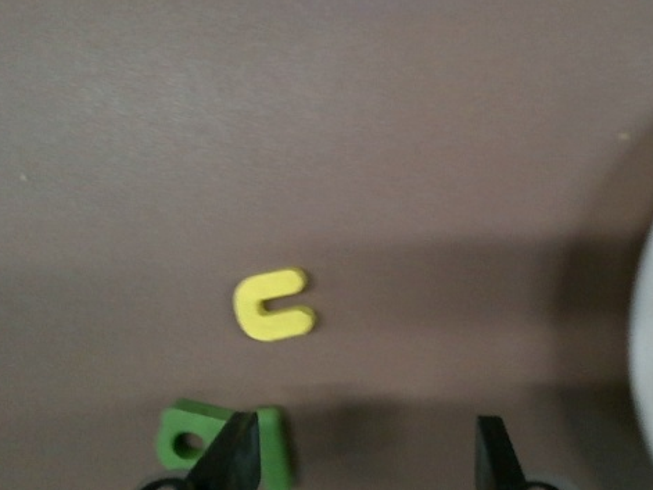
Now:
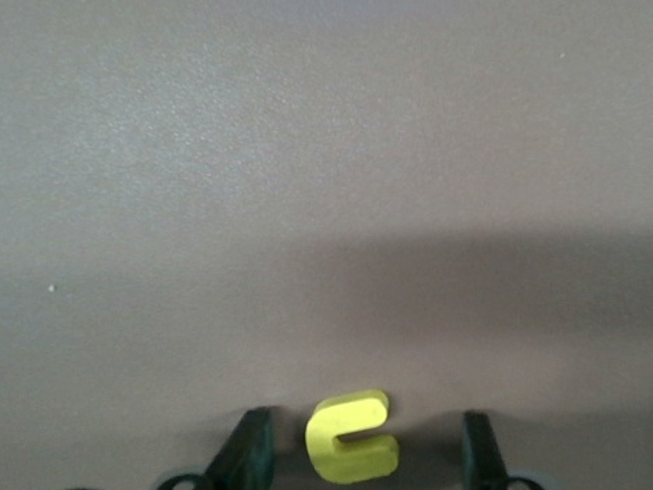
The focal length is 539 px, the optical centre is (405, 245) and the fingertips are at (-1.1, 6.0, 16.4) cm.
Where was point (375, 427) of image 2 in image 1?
[291, 294]
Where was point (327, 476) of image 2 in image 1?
[252, 334]
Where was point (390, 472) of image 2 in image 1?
[305, 331]
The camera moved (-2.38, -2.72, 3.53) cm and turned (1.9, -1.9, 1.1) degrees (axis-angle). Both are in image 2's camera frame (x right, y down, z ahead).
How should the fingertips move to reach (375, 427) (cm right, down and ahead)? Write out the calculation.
Same point in image 1: (291, 294)
Lens distortion: small
Corrected for the turn = (291, 294) rotated by (-1.9, 1.9, -1.1) degrees = (310, 314)
Disparity in y = 314 - 427 = -113 px
Pixels from centre = 314 - 245 = 69 px
Depth = (focal length × move down - pixels from centre × move ahead) / disparity = (539 × (-2.72) - 69 × 3.53) / (-113) = (-1466.08 - 243.57) / (-113) = -1709.65 / (-113) = 15.1 cm
Right of the camera = (x - centre x) × depth / focal length = (375 - 405) × 15.1 / 539 = -0.8 cm
Down from the camera = (y - centre y) × depth / focal length = (427 - 245) × 15.1 / 539 = 5.1 cm
From the fingertips = (right, down, depth) - fingertips = (-0.8, 5.1, 15.1) - (-1.1, 6.0, 16.4) = (0.3, -0.9, -1.3) cm
Is that point where the fingertips would close? yes
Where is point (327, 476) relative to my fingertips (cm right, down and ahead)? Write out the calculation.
Same point in image 1: (252, 334)
Lens distortion: small
Corrected for the turn = (252, 334) rotated by (-1.9, 1.9, -1.1) degrees = (272, 354)
Disparity in y = 354 - 476 = -122 px
Pixels from centre = 354 - 245 = 109 px
Depth = (focal length × move down - pixels from centre × move ahead) / disparity = (539 × (-2.72) - 109 × 3.53) / (-122) = (-1466.08 - 384.77) / (-122) = -1850.85 / (-122) = 15.2 cm
Right of the camera = (x - centre x) × depth / focal length = (327 - 405) × 15.2 / 539 = -2.2 cm
Down from the camera = (y - centre y) × depth / focal length = (476 - 245) × 15.2 / 539 = 6.5 cm
From the fingertips = (right, down, depth) - fingertips = (-2.2, 6.5, 15.2) - (-1.1, 6.0, 16.4) = (-1.1, 0.5, -1.2) cm
Is that point where the fingertips would close? yes
